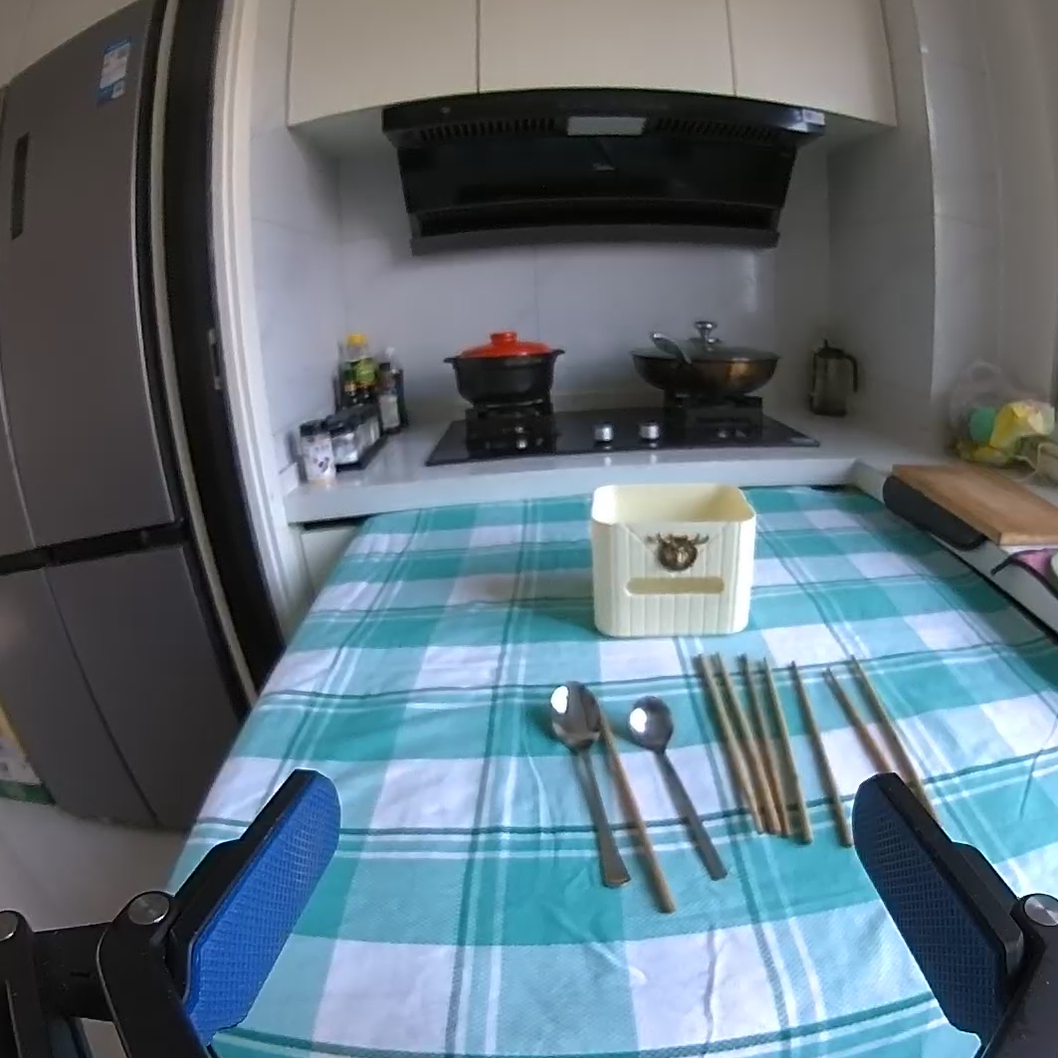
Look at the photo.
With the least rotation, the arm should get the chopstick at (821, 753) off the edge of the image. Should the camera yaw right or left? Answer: left
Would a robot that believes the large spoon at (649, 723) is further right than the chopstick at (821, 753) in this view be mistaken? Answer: yes
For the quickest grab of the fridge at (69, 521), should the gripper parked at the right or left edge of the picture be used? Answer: left
